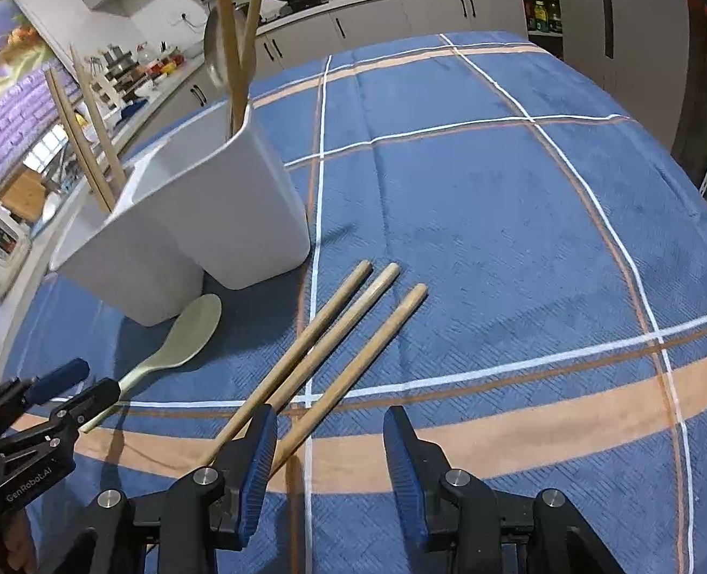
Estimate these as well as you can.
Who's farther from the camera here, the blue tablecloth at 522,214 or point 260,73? point 260,73
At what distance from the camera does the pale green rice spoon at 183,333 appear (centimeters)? 18.2 cm
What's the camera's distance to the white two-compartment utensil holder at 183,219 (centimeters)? 14.3 cm
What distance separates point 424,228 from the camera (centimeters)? 18.3 cm
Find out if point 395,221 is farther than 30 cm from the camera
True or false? false
